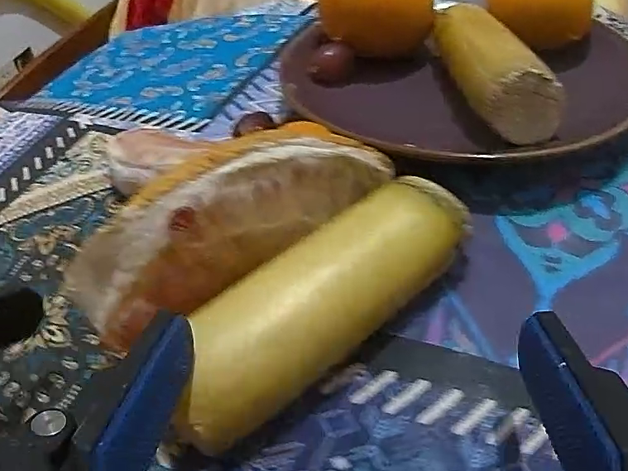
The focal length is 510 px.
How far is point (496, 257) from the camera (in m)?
0.17
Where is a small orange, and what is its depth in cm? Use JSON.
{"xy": [374, 2], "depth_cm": 24.8}
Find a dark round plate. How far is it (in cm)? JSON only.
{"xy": [401, 107], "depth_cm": 24.3}
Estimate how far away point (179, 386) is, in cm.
10.1
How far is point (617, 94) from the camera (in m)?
0.22
